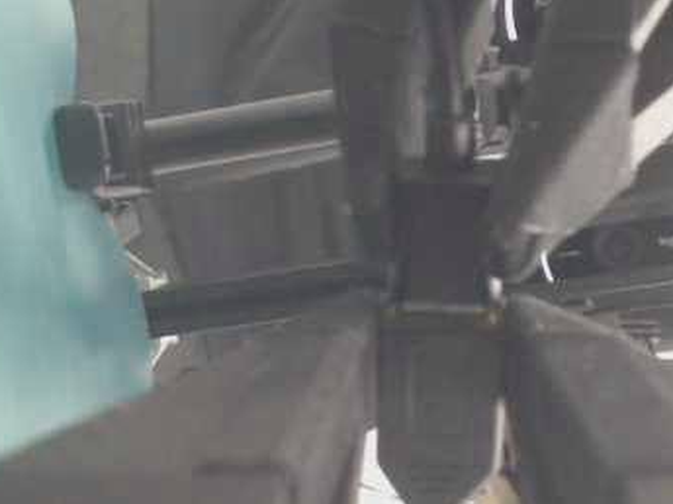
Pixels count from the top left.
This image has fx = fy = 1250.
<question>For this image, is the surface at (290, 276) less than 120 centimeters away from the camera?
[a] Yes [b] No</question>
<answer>a</answer>
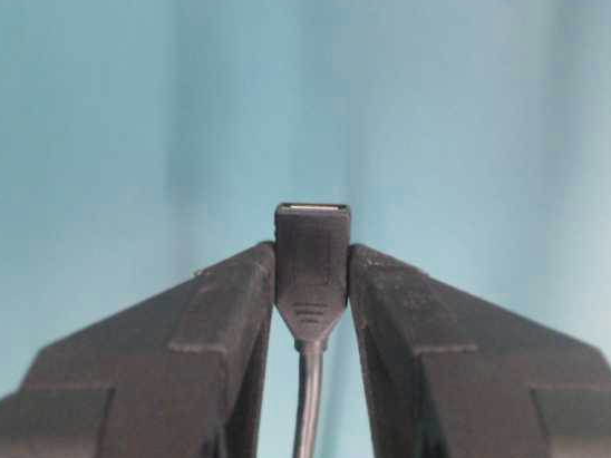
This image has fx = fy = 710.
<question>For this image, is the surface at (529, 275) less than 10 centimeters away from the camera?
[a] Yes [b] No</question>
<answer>b</answer>
